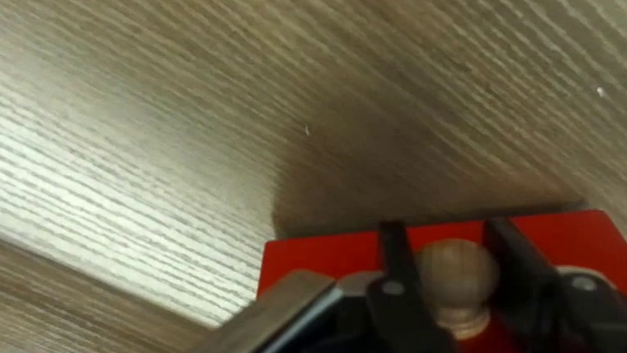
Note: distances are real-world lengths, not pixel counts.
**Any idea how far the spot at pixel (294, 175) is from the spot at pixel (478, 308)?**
The direct distance between the spot at pixel (294, 175) and the spot at pixel (478, 308) works out to 78 mm.

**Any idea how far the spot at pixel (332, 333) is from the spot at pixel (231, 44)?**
The direct distance between the spot at pixel (332, 333) and the spot at pixel (231, 44) works out to 99 mm.

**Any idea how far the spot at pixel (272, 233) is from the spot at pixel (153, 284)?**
The direct distance between the spot at pixel (272, 233) and the spot at pixel (153, 284) works out to 52 mm.

